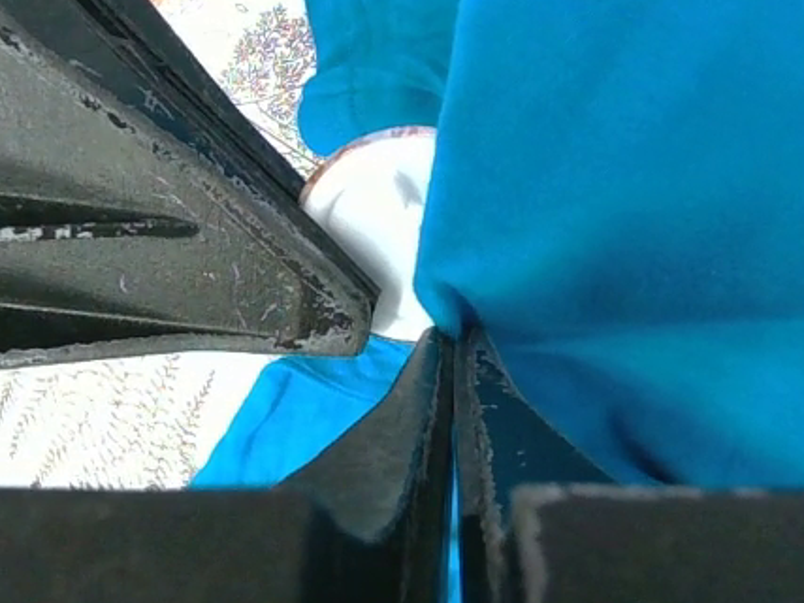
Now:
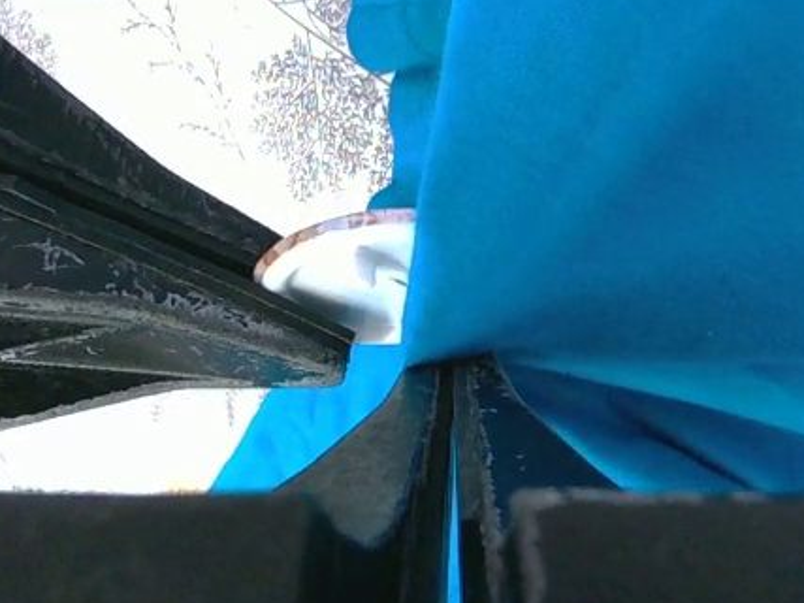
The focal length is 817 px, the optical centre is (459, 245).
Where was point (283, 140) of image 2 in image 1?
hidden
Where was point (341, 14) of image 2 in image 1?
[291, 112]
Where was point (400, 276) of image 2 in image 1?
moved
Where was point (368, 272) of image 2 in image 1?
moved
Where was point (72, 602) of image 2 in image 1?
on the gripper
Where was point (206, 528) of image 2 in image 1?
on the gripper
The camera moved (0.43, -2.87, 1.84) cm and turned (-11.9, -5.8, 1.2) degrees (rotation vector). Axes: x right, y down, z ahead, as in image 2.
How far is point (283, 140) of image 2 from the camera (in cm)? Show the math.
In image 1: hidden, so can't triangulate
Depth by eye ≈ 25.1 cm
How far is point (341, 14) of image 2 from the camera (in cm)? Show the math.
In image 1: (291, 112)
Lens distortion: small
With the camera's turn undone = (291, 112) rotated by (11.9, 5.8, -1.2) degrees = (364, -64)
Shift in y = -64 - 14 = -78 px
Pixels from centre = -64 - 245 = -309 px
Depth = (focal length · move down - pixels from centre · move ahead) / shift = (817 · (-2.87) - (-309) · 1.84) / (-78) = (-2344.79 - (-568.56)) / (-78) = -1776.23 / (-78) = 22.8 cm
